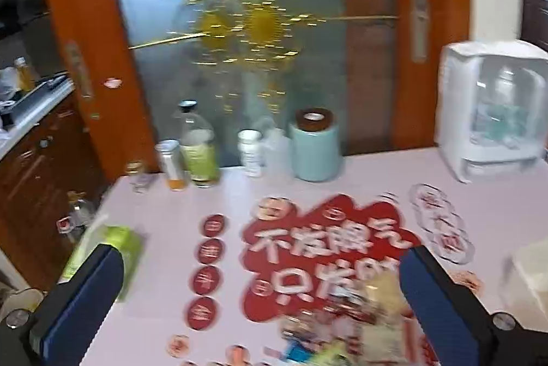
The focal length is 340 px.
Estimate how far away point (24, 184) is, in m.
1.256
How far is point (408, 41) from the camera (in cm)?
65.9
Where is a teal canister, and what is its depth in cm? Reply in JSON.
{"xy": [315, 147], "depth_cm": 67.4}
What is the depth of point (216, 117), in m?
0.791
